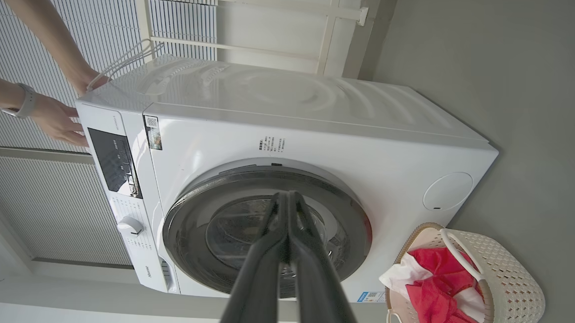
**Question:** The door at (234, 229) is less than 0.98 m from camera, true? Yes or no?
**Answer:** yes

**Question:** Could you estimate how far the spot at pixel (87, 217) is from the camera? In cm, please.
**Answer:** Depth: 150.4 cm.

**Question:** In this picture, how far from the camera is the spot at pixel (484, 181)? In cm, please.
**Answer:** Estimated at 55.8 cm.

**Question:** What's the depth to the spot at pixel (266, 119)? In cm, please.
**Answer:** Around 48.4 cm.

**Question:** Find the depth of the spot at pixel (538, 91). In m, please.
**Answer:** Estimated at 0.465 m.

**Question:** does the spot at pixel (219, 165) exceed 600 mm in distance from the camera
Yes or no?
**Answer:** no

